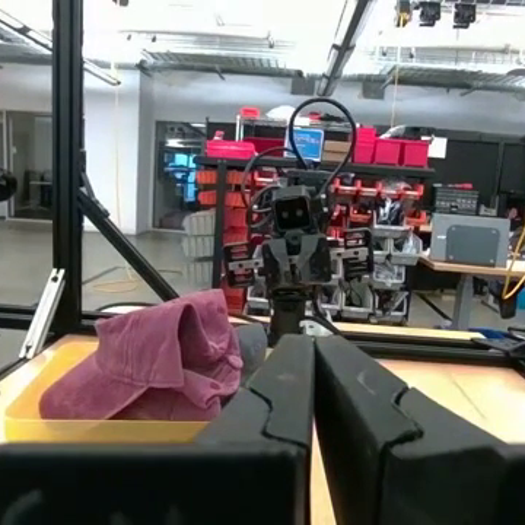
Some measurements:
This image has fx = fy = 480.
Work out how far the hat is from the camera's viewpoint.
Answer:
372 millimeters
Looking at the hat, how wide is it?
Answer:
88 millimeters
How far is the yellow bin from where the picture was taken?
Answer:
377 millimeters
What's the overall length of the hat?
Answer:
173 millimeters
